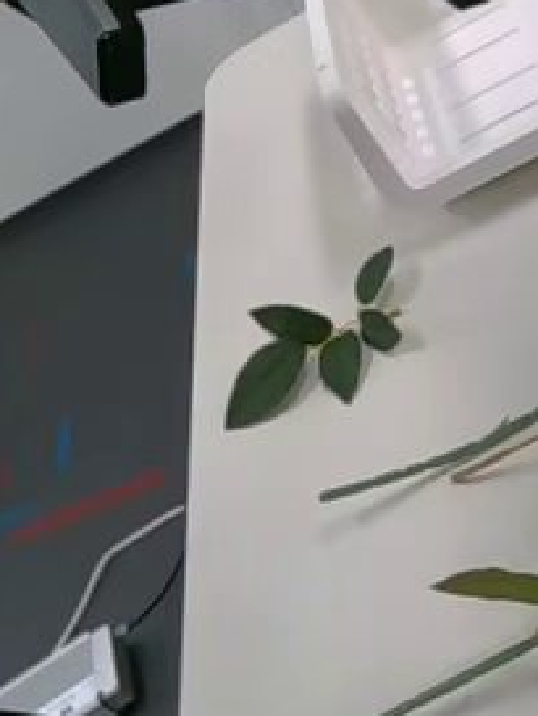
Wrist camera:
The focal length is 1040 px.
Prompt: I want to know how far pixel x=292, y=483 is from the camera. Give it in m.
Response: 0.637 metres

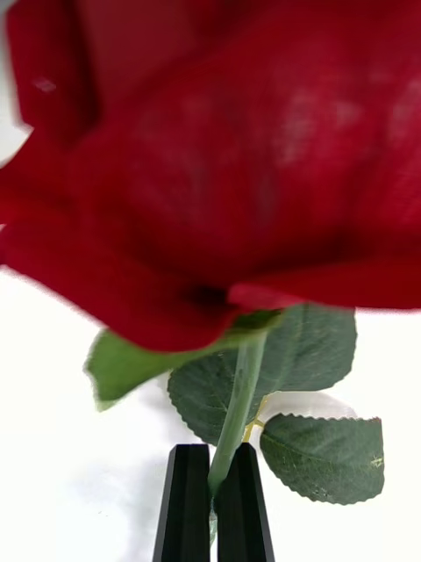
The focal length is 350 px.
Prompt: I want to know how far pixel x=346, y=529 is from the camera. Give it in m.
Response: 0.150 metres

